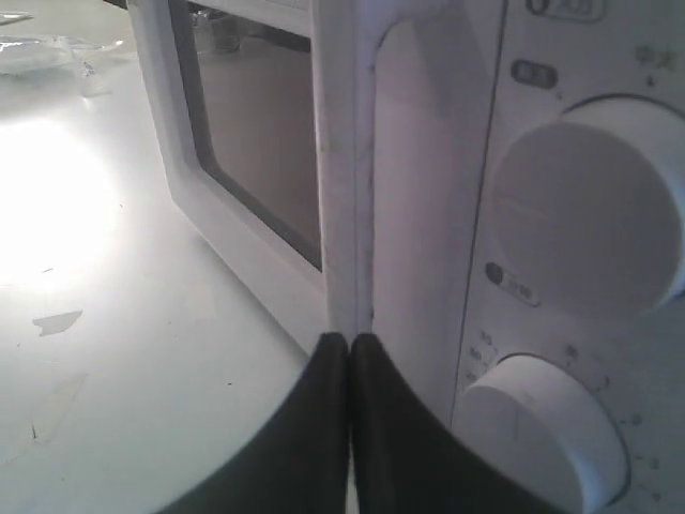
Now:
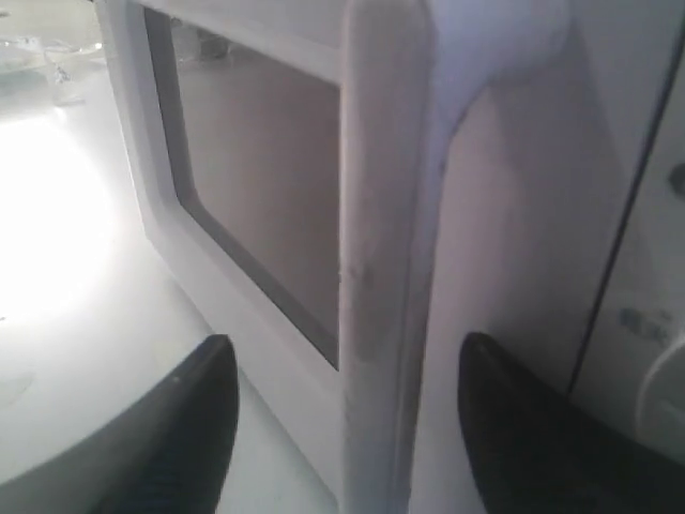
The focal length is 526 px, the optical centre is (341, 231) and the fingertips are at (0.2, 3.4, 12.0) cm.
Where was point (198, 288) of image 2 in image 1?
[219, 235]
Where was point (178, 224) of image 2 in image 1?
[200, 182]
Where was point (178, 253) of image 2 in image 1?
[201, 207]
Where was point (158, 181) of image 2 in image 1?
[182, 146]
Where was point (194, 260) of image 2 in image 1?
[215, 211]
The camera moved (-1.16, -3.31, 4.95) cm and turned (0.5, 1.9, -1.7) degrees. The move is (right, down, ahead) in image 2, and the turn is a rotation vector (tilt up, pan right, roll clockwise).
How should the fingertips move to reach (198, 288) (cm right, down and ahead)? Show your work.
In image 1: (219, 235)
Lens distortion: small
With the camera's turn undone = (219, 235) rotated by (-0.5, -1.9, 1.7) degrees = (200, 236)
Parallax in y = 236 - 288 = -52 px
Pixels from centre = 236 - 231 = 5 px
Depth = (focal length · move down - pixels from centre · move ahead) / parallax = (526 · (-3.31) - 5 · 4.95) / (-52) = (-1741.06 - 24.75) / (-52) = -1765.81 / (-52) = 34.0 cm
Right of the camera = (x - centre x) · depth / focal length = (198 - 341) · 34.0 / 526 = -9.2 cm
Down from the camera = (y - centre y) · depth / focal length = (288 - 231) · 34.0 / 526 = 3.7 cm
From the fingertips = (right, down, depth) - fingertips = (-9.2, 3.7, 34.0) - (0.2, 3.4, 12.0) = (-9.4, 0.3, 22.0) cm
If I closed now, would that point be between the fingertips? no
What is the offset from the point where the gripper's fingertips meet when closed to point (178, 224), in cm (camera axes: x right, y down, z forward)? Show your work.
In image 1: (200, 182)
Lens distortion: small
With the camera's turn undone = (200, 182) rotated by (-0.5, -1.9, 1.7) degrees = (183, 182)
Parallax in y = 182 - 224 = -42 px
Pixels from centre = 182 - 231 = -49 px
Depth = (focal length · move down - pixels from centre · move ahead) / parallax = (526 · (-3.31) - (-49) · 4.95) / (-42) = (-1741.06 - (-242.55)) / (-42) = -1498.51 / (-42) = 35.7 cm
Right of the camera = (x - centre x) · depth / focal length = (178 - 341) · 35.7 / 526 = -11.1 cm
Down from the camera = (y - centre y) · depth / focal length = (224 - 231) · 35.7 / 526 = -0.5 cm
From the fingertips = (right, down, depth) - fingertips = (-11.1, -0.5, 35.7) - (0.2, 3.4, 12.0) = (-11.3, -3.9, 23.7) cm
If I closed now, would that point be between the fingertips? no
